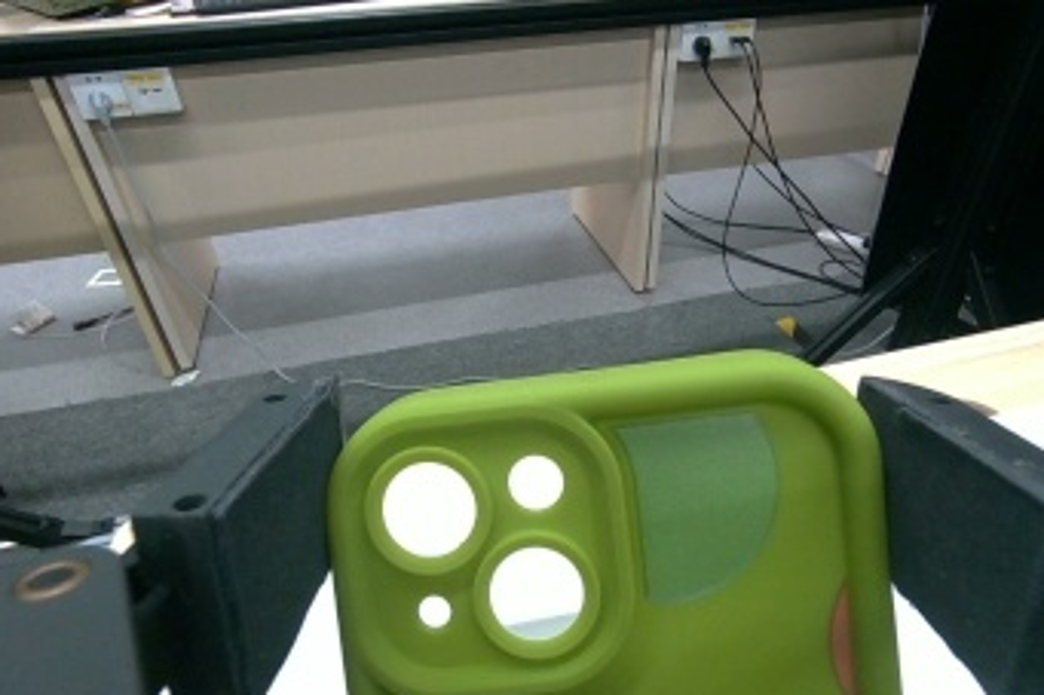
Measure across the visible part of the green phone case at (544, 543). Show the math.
Actual size ~ 7.4 cm
Opposite edges: (332, 543), (883, 543)
Apparent size = 883 - 332 = 551 px
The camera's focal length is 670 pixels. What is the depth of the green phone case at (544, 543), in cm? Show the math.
Depth = focal length * actual size / apparent size = 670 * 7.4 / 551 = 9.0 cm
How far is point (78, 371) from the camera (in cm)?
162.1
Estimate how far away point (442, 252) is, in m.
2.063
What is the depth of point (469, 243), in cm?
210.5
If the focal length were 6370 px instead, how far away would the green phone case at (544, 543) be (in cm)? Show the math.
Depth = focal length * actual size / apparent size = 6370 * 7.4 / 551 = 85.5 cm
